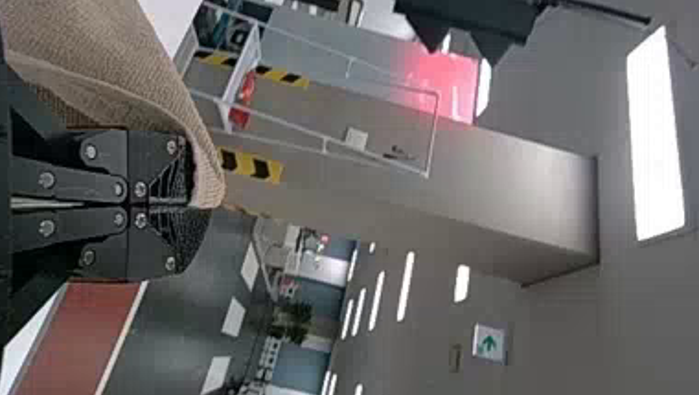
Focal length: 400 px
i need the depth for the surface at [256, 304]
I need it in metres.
9.278 m
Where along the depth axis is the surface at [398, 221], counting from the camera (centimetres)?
249.2 cm
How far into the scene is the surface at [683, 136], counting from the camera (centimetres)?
200.2 cm
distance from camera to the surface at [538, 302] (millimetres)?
2824 mm
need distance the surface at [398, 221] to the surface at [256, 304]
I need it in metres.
7.596 m
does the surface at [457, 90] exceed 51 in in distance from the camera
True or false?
true
